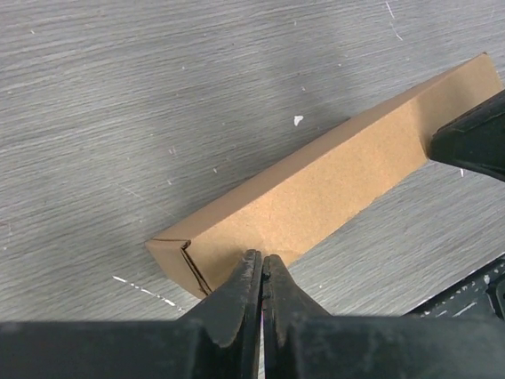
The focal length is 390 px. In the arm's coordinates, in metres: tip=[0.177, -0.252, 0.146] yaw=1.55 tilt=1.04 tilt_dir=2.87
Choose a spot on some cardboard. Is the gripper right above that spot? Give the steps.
Cardboard: at (278, 213)
Spot straight below the gripper: (187, 261)
Gap right in the picture ≈ 0.009 m
Gap up in the picture ≈ 0.019 m
Picture right, in the arm's axes = (cos(yaw), sin(yaw)) = (cos(1.55), sin(1.55)) = (0.021, 1.000)
Picture up, in the arm's axes = (-sin(yaw), cos(yaw)) = (-1.000, 0.021)
Move = gap right × picture right + gap up × picture up = 0.009 × (0.021, 1.000) + 0.019 × (-1.000, 0.021) = (-0.019, 0.009) m
Goal = tip + move = (0.177, -0.252) + (-0.019, 0.009) = (0.158, -0.243) m
Distance to move = √((-0.019)² + 0.009²) = 0.021 m
Lined up (within 0.02 m)? 0.021 ≥ 0.02, so no
